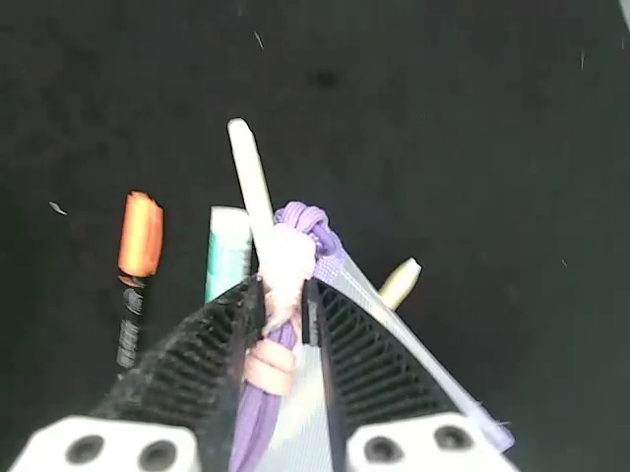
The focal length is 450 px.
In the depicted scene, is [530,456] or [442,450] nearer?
[442,450]

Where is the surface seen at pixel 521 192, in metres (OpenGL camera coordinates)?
(0.146, 0.027, -0.309)

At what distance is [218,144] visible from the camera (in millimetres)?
258

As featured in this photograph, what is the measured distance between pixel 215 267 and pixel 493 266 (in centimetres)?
19.1

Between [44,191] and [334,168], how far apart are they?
0.162m

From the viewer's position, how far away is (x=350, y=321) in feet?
0.364

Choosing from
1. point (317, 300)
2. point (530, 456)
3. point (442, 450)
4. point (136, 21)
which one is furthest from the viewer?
point (530, 456)

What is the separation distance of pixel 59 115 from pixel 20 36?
4.3 centimetres

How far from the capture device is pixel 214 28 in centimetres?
25.1

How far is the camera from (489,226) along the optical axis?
1.006 feet

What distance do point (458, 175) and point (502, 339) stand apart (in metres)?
0.122

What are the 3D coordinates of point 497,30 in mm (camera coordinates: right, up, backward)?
(122, 130, -292)

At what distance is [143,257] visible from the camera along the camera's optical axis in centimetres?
24.7

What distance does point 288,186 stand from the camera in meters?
0.271

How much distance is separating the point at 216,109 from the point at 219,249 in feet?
0.263

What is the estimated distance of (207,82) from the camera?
9.97 inches

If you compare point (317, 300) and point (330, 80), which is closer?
point (317, 300)

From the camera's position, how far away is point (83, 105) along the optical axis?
0.785 feet

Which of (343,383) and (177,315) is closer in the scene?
(343,383)

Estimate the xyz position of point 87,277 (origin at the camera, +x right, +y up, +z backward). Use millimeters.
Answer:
(-123, -26, -249)

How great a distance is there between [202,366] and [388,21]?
0.248 m

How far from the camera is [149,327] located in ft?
0.850

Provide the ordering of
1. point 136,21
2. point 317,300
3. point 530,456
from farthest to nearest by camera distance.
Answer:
point 530,456 > point 136,21 > point 317,300
